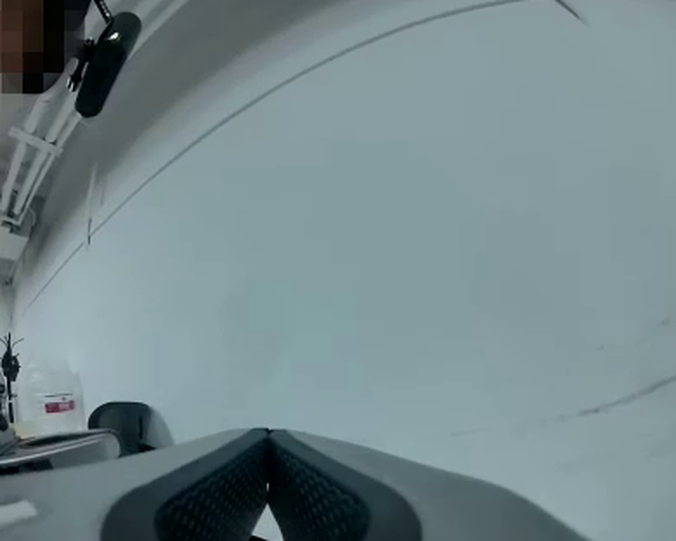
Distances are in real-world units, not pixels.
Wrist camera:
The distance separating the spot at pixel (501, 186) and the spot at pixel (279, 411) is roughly sixty-nine centimetres.
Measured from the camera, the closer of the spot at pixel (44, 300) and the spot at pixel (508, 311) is the spot at pixel (508, 311).
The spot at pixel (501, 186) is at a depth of fifty-one centimetres.
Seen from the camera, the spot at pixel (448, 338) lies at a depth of forty-nine centimetres.
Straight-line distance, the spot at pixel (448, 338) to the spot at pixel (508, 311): twelve centimetres.
